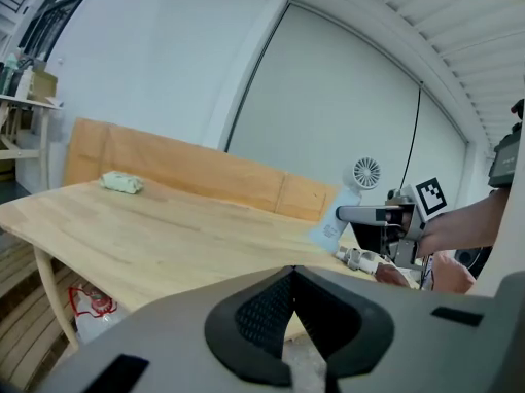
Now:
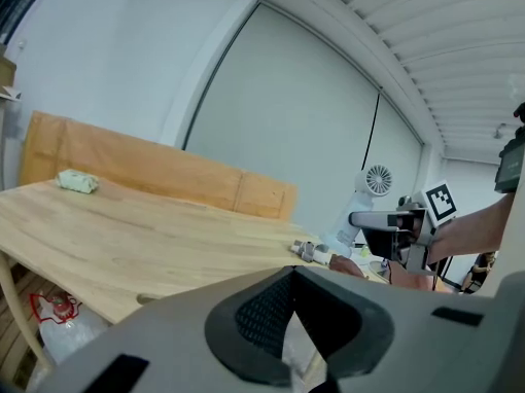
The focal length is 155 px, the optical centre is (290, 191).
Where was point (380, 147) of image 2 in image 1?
[424, 146]
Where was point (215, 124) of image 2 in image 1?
[256, 127]
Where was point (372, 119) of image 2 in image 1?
[414, 117]
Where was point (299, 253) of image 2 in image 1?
[344, 260]
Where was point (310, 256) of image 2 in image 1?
[356, 264]
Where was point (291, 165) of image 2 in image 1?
[332, 166]
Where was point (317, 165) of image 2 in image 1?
hidden
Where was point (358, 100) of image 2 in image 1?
[399, 96]
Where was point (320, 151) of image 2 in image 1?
[362, 152]
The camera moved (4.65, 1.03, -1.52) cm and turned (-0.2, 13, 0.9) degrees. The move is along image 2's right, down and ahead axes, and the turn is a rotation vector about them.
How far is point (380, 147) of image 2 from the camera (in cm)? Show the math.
In image 1: (424, 146)
Lens distortion: too large to triangulate
Depth by eye ≈ 189.1 cm
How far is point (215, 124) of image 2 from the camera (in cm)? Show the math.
In image 1: (256, 127)
Lens distortion: too large to triangulate
Depth by eye ≈ 103.2 cm
